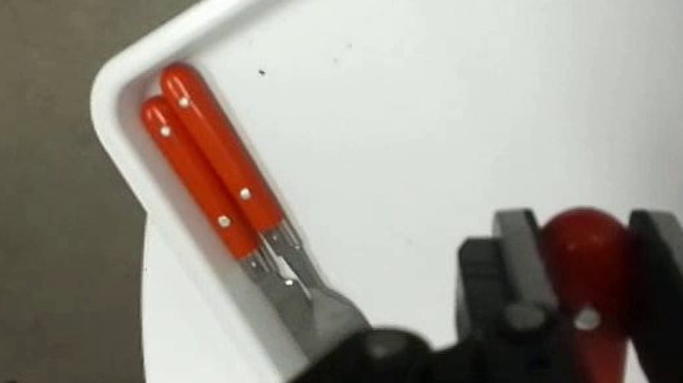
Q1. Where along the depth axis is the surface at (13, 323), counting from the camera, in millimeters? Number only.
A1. 1631

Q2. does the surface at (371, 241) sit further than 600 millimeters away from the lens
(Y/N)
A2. N

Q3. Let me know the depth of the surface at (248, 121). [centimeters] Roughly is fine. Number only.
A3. 45

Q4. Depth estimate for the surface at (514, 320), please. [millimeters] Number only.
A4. 128

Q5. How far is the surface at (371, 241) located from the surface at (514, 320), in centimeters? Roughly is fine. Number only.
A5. 32

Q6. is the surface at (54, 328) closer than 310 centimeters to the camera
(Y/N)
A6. Y

